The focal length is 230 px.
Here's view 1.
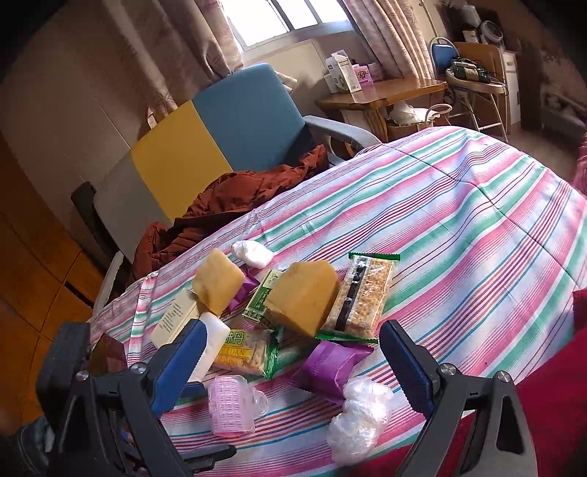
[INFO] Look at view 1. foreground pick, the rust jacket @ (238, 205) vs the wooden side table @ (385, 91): the rust jacket
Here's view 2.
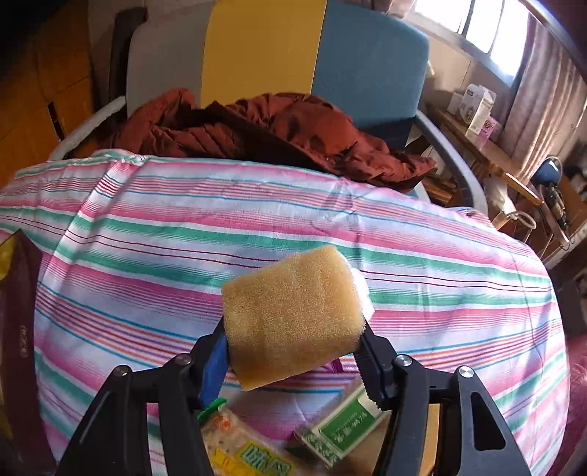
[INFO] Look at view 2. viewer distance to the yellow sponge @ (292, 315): 10.4 centimetres
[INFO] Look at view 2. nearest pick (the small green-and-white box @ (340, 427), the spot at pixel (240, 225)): the small green-and-white box @ (340, 427)
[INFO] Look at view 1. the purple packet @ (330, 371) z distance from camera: 17.0 centimetres
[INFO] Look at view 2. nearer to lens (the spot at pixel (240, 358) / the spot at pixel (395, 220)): the spot at pixel (240, 358)
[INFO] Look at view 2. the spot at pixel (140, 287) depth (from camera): 16.6 centimetres
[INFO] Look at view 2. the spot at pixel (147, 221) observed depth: 20.5 centimetres
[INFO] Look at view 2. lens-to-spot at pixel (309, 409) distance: 13.7 centimetres
